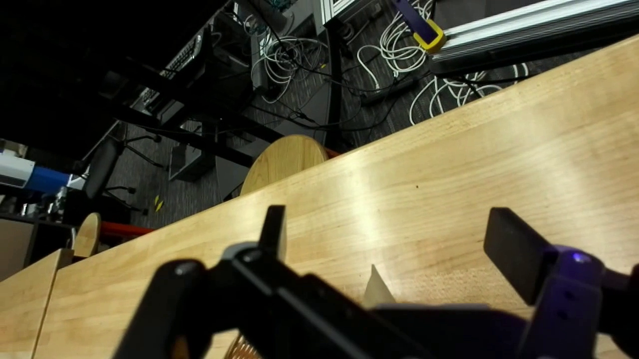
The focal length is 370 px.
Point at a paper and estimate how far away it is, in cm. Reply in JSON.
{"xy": [378, 292], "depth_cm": 21.6}
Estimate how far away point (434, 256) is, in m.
0.279
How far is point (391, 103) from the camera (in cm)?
156.2
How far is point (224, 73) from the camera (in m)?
2.089
